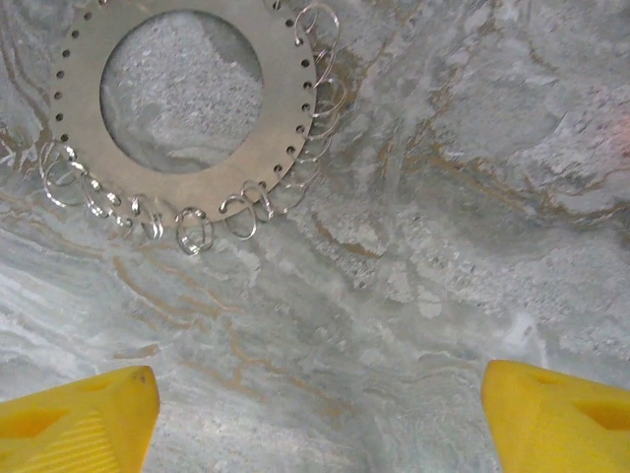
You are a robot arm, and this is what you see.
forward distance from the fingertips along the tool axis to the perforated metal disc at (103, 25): 16 cm.
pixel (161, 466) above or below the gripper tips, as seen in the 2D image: Below.
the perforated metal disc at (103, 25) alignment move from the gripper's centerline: Left by 11 cm; up by 9 cm.
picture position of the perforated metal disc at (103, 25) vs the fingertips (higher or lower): Higher.
